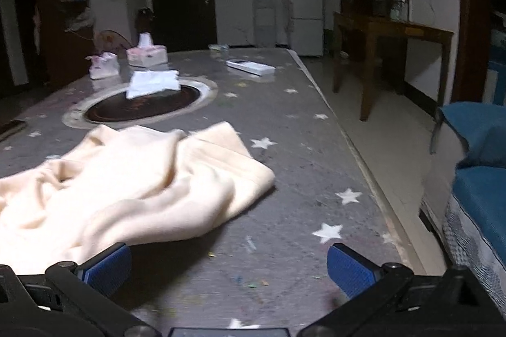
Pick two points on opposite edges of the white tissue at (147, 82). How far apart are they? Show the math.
Real size ≈ 11.7 cm
Edge pixels: (128, 86), (177, 77)
Apparent size = √((177 − 128)² + (86 − 77)²) = 50 px
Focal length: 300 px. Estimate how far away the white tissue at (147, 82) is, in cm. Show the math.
Distance = focal length × real size ÷ apparent size = 300 × 11.7 ÷ 50 = 70.2 cm
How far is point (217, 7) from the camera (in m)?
4.369
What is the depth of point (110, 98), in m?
0.627
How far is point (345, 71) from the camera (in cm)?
345.1
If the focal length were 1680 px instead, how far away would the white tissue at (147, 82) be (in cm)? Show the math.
Distance = focal length × real size ÷ apparent size = 1680 × 11.7 ÷ 50 = 393.1 cm
